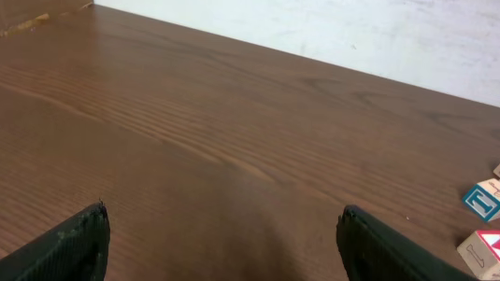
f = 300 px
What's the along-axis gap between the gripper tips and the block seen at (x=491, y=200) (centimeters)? 16.9 cm.
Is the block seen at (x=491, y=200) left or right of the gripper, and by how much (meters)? Right: 0.275 m.
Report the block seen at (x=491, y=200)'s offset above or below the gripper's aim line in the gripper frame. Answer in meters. Down: 0.145 m.
